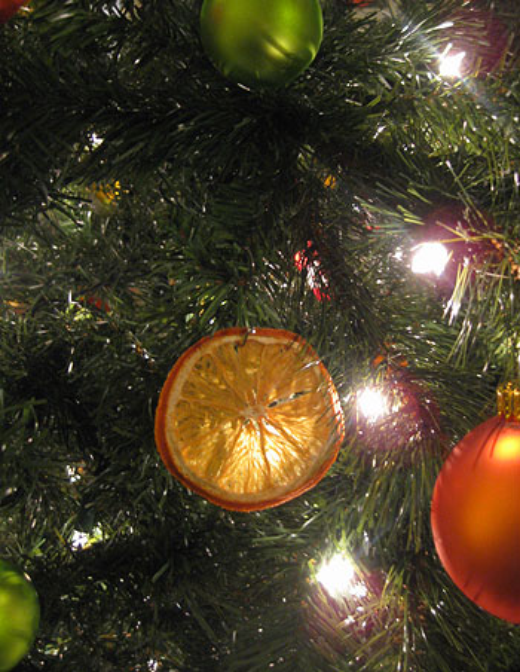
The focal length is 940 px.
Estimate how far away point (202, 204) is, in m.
0.342
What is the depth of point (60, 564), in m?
0.400
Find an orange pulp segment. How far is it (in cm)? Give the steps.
Location: (248, 418)
Edges: (156, 436), (339, 402)
Span in pixels = sqrt((339 - 156)^2 + (436 - 402)^2) = 186 px
True span: about 6.9 cm
Distance from the camera = focal length * true span / span in pixels = 940 * 6.9 / 186 = 34.9 cm
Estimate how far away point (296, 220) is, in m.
0.338
